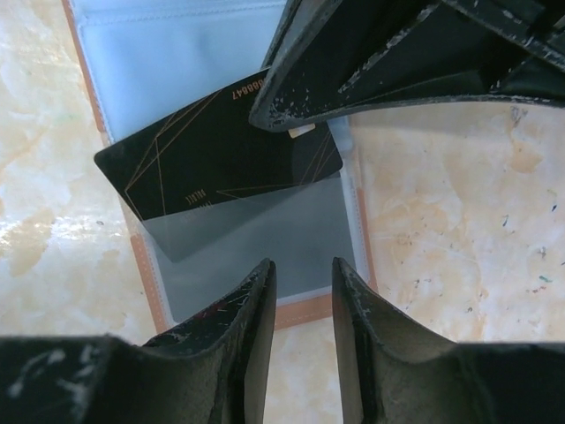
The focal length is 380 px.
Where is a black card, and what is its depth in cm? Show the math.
Location: (204, 168)
Edges: (193, 103), (235, 199)
Span in the image = √((235 - 193)² + (199 - 103)²) = 105 px
Actual span ≈ 4.1 cm
Depth = focal length · actual span / span in the image = 380 · 4.1 / 105 = 14.8 cm
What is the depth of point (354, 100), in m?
0.128
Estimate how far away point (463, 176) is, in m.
0.197
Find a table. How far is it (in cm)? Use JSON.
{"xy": [514, 266], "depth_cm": 22.0}
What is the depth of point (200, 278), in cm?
17.0
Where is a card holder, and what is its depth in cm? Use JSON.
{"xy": [169, 56], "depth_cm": 14.5}
